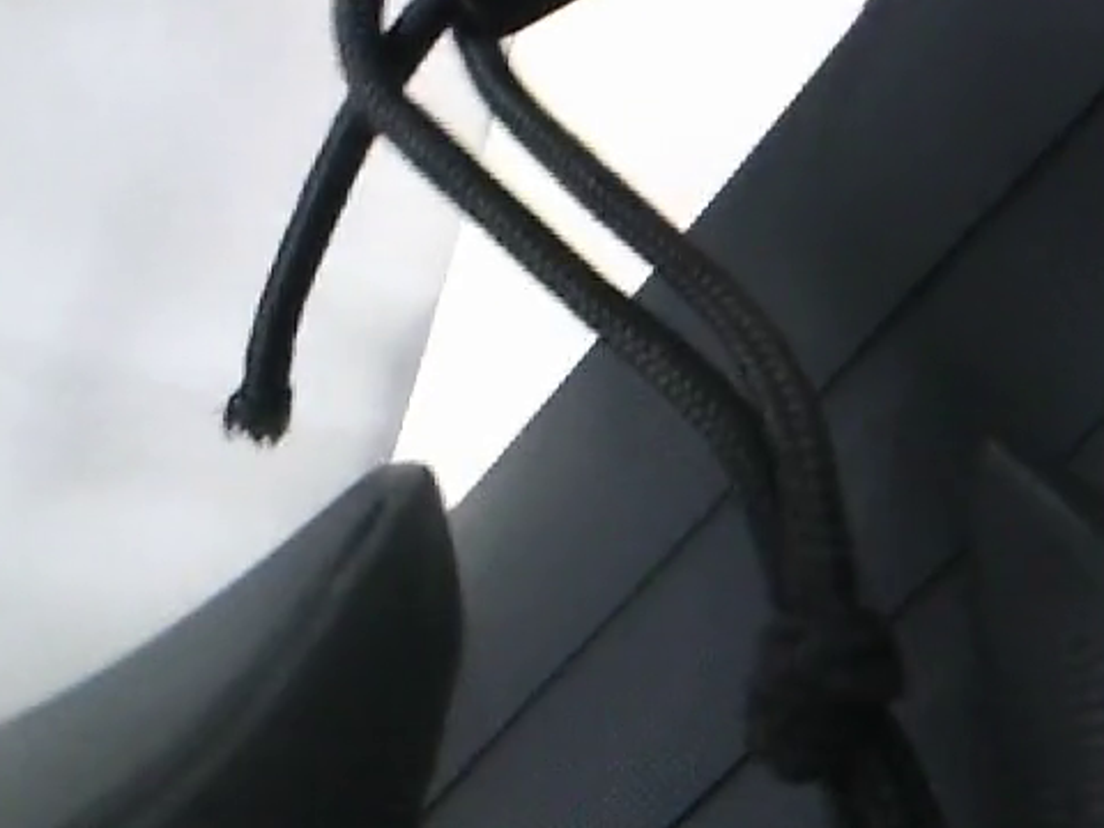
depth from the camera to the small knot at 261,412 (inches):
8
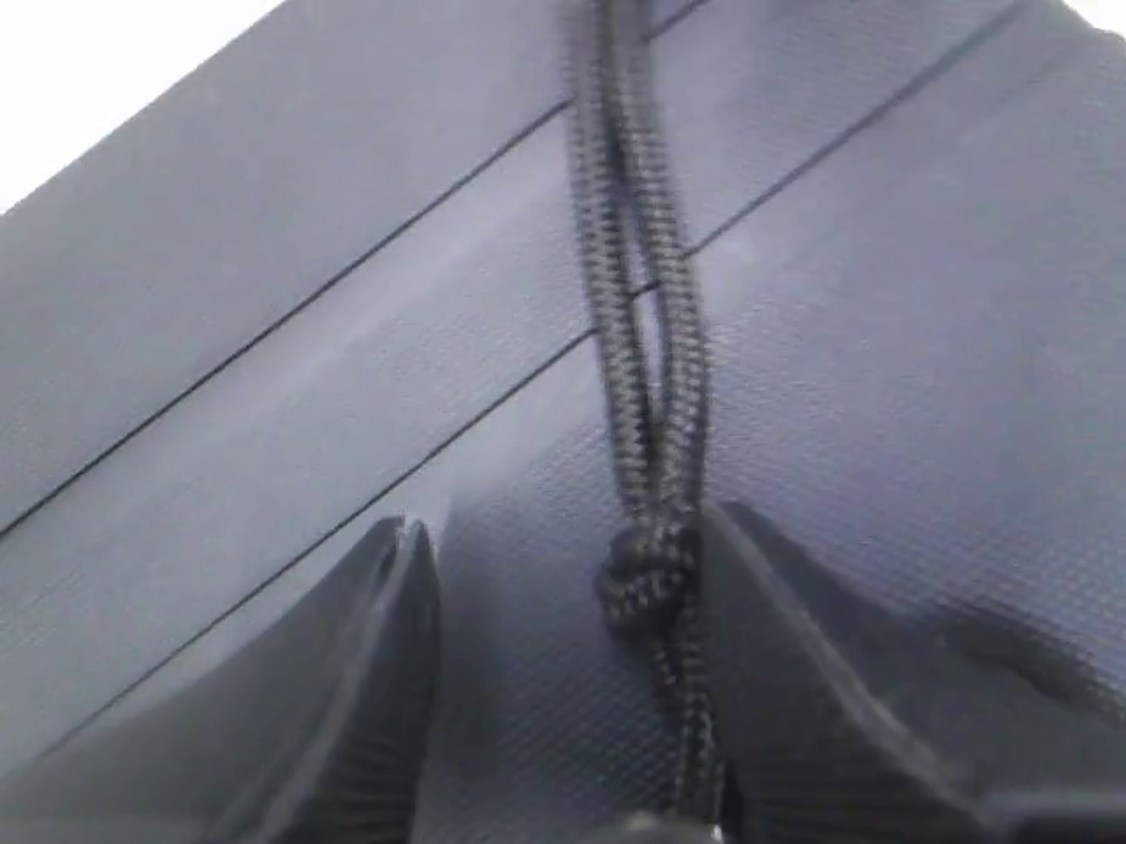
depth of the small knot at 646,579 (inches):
5
